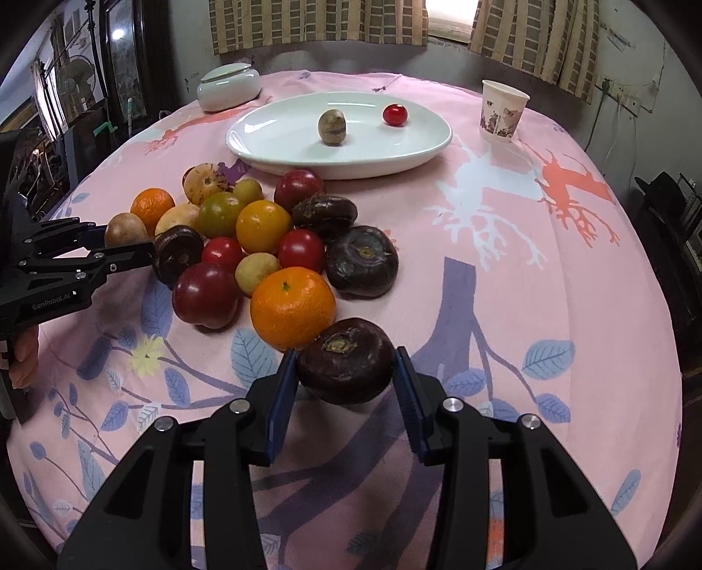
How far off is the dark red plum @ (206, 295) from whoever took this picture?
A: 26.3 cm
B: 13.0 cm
B

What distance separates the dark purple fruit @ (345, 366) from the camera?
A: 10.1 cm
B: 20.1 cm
A

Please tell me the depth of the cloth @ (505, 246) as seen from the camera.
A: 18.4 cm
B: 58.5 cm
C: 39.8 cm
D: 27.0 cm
A

